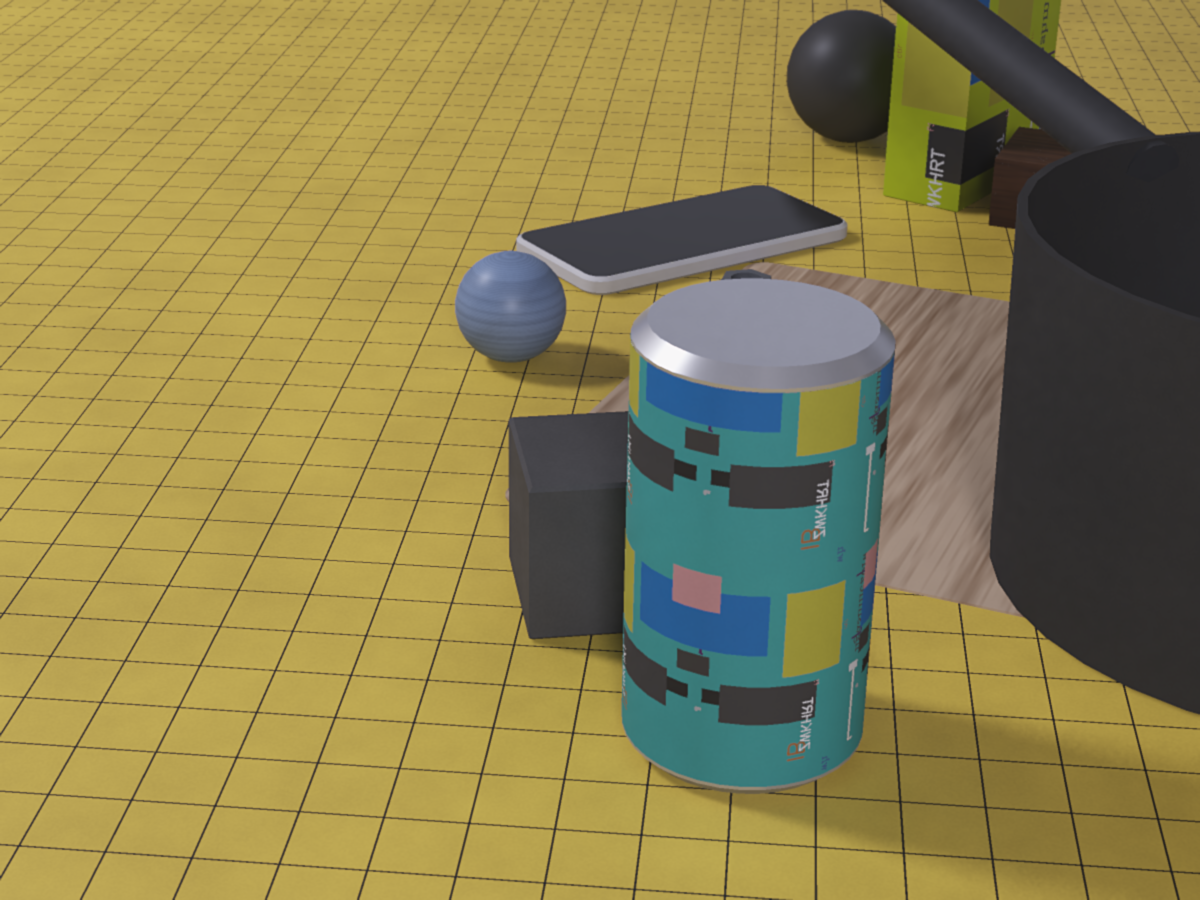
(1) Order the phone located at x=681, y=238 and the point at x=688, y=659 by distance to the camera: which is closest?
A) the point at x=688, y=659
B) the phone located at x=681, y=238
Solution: A
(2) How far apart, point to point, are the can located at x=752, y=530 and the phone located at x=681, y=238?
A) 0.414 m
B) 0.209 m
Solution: A
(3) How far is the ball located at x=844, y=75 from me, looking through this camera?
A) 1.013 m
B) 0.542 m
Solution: A
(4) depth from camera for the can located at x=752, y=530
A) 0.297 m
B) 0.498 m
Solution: B
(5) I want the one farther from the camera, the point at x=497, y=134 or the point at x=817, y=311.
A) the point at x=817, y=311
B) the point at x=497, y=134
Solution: B
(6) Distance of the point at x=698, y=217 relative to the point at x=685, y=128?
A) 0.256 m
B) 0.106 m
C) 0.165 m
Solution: C
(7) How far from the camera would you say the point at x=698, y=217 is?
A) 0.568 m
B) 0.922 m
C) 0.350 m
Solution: B
